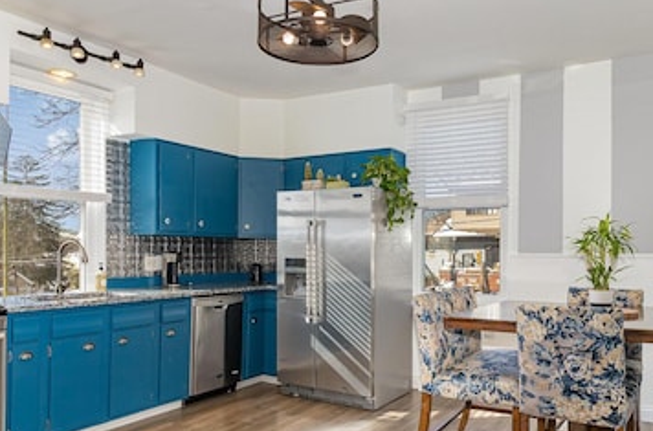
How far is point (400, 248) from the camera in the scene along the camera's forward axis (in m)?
5.15

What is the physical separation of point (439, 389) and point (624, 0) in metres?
2.48

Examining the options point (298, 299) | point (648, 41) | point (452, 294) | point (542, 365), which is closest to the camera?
point (542, 365)

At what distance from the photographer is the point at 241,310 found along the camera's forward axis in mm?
5182

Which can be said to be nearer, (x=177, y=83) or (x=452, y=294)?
(x=452, y=294)

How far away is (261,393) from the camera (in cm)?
511

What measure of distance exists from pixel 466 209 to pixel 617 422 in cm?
296

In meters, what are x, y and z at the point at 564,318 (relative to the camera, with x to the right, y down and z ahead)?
(0.99, 0.43, 2.50)

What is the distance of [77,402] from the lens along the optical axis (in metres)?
3.76

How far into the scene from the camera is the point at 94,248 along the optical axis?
470 cm

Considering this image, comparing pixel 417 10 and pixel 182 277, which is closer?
pixel 417 10

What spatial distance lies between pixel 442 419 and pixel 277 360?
1.49 meters

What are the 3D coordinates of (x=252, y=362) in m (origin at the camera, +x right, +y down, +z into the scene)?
(-0.66, 1.31, 5.30)

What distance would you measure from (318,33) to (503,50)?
2250 mm

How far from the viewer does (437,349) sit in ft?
10.3

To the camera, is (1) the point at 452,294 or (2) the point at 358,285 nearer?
(1) the point at 452,294

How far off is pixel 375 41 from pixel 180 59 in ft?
8.06

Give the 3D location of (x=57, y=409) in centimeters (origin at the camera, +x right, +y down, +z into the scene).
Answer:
(-165, 120, 364)

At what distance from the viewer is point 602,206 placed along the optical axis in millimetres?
4628

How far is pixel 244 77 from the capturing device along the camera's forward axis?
522 centimetres

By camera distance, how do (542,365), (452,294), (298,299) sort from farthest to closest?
(298,299), (452,294), (542,365)

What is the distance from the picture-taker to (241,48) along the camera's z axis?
14.8 feet

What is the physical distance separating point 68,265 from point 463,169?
329cm
